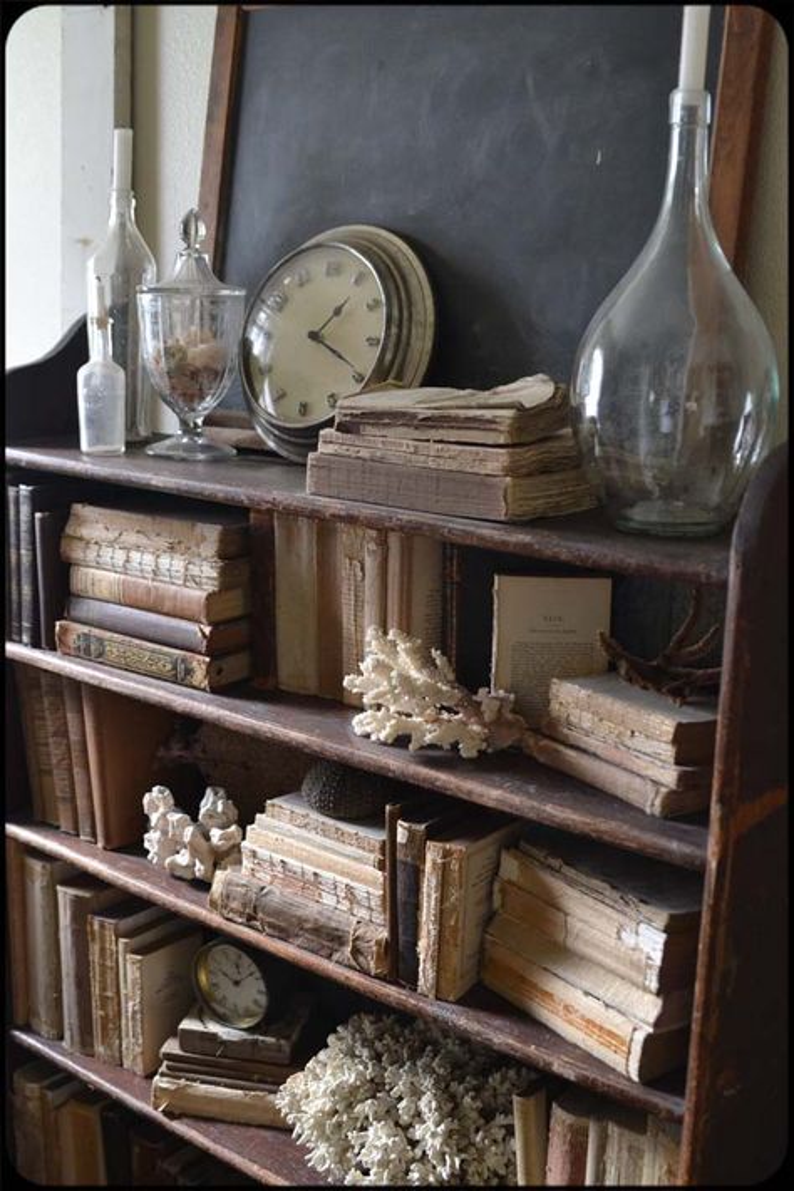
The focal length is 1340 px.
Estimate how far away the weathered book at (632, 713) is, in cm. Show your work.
Edges: (549, 690), (714, 743)
Physical size ≈ 17.9 cm
Apparent size = √((714 - 549)² + (743 - 690)²) = 173 px
Depth = focal length · physical size / apparent size = 1340 · 17.9 / 173 = 138.6 cm
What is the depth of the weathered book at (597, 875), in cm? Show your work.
Edges: (509, 848), (700, 909)
Physical size ≈ 22.4 cm
Apparent size = √((700 - 509)² + (909 - 848)²) = 201 px
Depth = focal length · physical size / apparent size = 1340 · 22.4 / 201 = 149.3 cm
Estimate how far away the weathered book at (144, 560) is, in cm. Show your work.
Edges: (62, 553), (248, 577)
Physical size ≈ 25.3 cm
Apparent size = √((248 - 62)² + (577 - 553)²) = 188 px
Depth = focal length · physical size / apparent size = 1340 · 25.3 / 188 = 180.3 cm
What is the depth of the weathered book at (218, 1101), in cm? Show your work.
Edges: (150, 1093), (281, 1114)
Physical size ≈ 18.3 cm
Apparent size = √((281 - 150)² + (1114 - 1093)²) = 133 px
Depth = focal length · physical size / apparent size = 1340 · 18.3 / 133 = 184.4 cm
